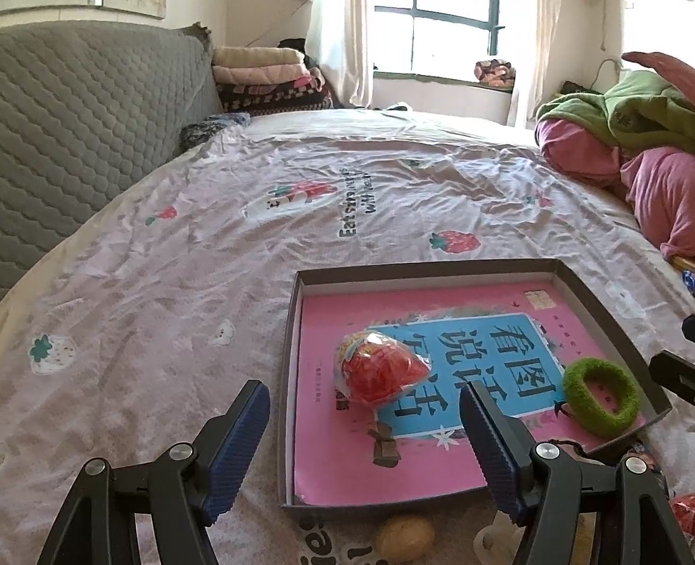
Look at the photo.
What's nearer the camera in this picture, point (591, 401) or point (642, 303)?
(A) point (591, 401) (B) point (642, 303)
A
Find the distance between point (287, 77) and point (190, 305).
(A) 2545 mm (B) 1629 mm (C) 3976 mm
B
i need the depth for point (190, 305)
(A) 496 mm (B) 310 mm (C) 793 mm
B
Report the depth value at point (522, 80).
(A) 4037 mm (B) 1138 mm (C) 2143 mm (D) 604 mm
C
From the camera, how far is point (287, 77)?
(A) 2869 mm (B) 1481 mm
B
How far is point (591, 401) from point (522, 80)?
(A) 681 mm (B) 323 mm (C) 1435 mm (D) 3023 mm
D
How far from the camera would you say point (377, 383) is?
(A) 194 mm (B) 417 mm
A
